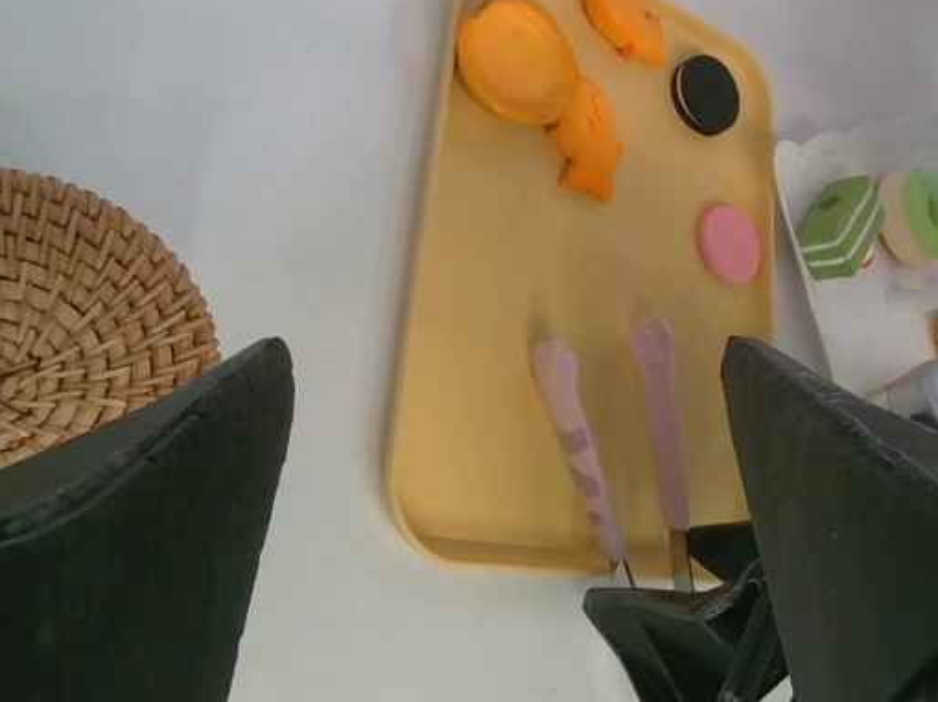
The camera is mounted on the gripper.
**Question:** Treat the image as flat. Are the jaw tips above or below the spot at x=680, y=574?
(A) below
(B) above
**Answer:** (B)

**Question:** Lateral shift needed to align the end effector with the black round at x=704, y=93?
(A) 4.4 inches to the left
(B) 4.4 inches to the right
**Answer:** (B)

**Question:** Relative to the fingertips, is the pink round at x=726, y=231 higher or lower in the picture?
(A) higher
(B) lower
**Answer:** (A)

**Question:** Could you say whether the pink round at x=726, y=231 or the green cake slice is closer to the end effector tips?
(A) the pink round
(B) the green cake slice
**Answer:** (A)

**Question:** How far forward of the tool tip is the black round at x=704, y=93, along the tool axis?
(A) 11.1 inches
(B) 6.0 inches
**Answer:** (A)

